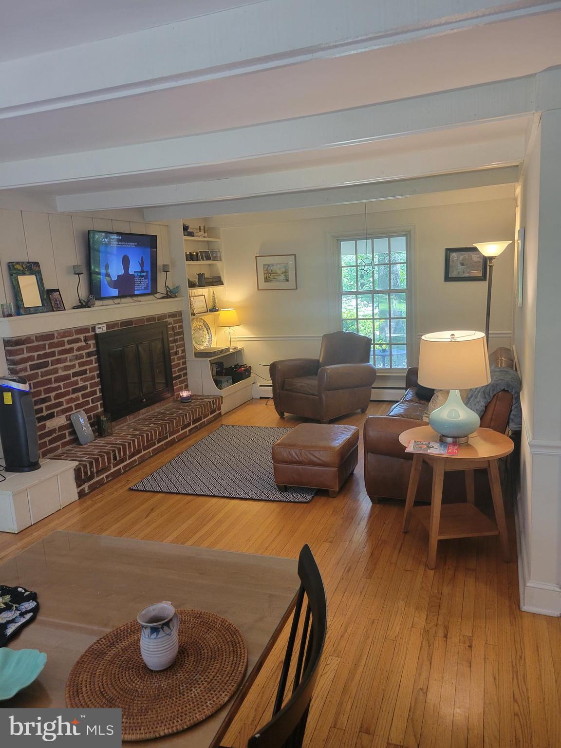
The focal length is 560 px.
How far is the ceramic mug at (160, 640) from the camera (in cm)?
120.6
